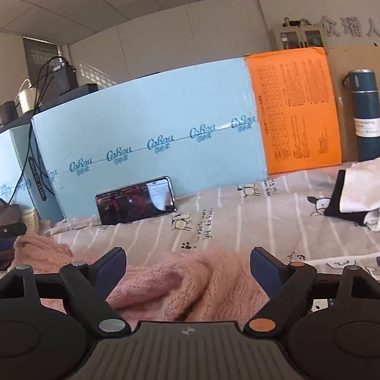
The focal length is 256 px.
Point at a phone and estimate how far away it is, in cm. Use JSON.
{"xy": [135, 198], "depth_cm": 51.2}
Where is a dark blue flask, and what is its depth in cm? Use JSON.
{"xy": [366, 113], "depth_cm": 41.6}
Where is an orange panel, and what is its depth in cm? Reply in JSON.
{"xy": [294, 106], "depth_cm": 52.0}
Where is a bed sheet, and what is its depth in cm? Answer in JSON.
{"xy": [229, 222], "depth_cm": 38.3}
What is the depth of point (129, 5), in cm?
294.2
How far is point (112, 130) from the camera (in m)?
0.485
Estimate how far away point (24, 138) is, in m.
0.517
